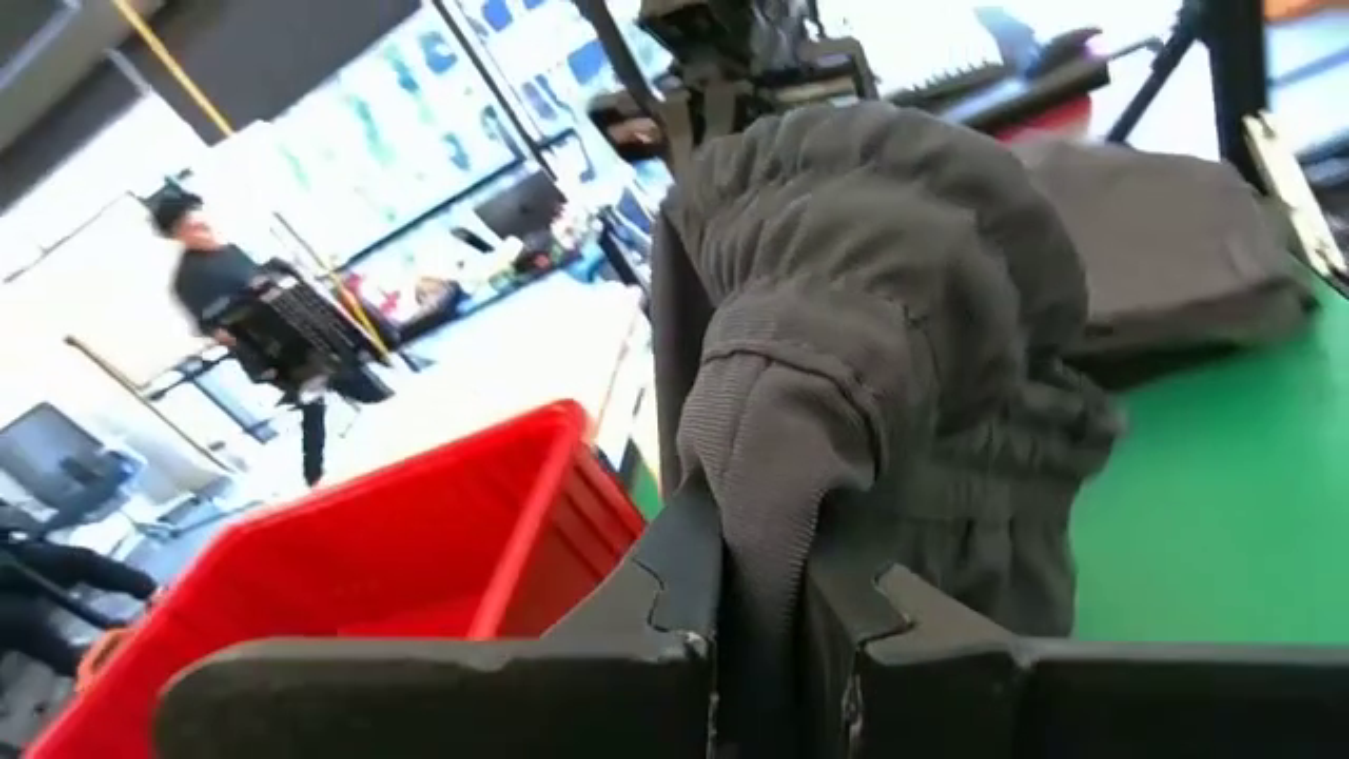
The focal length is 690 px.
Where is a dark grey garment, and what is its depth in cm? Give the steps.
Position in the image: (1196, 285)
Endpoints: (1157, 154), (1174, 351)
Apparent size = √((1174 − 1157)² + (351 − 154)²) = 198 px
Real size ≈ 14.8 cm
Distance = focal length × real size / apparent size = 690 × 14.8 / 198 = 51.6 cm
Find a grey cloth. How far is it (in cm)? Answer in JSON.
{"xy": [869, 287], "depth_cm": 11.2}
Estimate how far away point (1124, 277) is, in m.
0.493
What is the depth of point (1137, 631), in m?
0.441
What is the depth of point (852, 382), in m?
0.098
